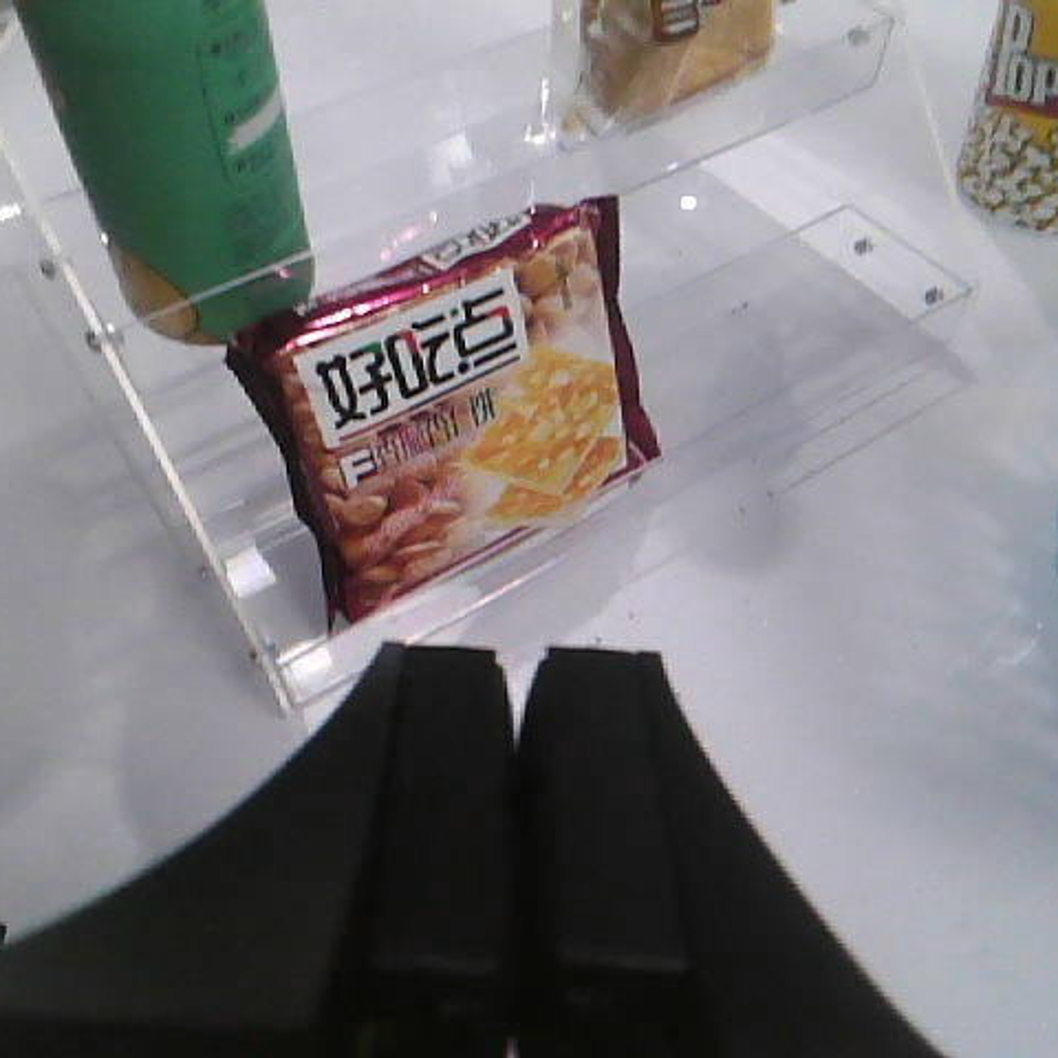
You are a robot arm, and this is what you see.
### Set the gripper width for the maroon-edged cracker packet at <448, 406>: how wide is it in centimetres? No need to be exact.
13 centimeters wide.

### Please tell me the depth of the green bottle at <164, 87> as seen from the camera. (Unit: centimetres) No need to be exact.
It's 30 centimeters away.

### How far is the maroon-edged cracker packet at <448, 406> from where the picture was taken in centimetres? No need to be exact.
36 centimeters from the camera.

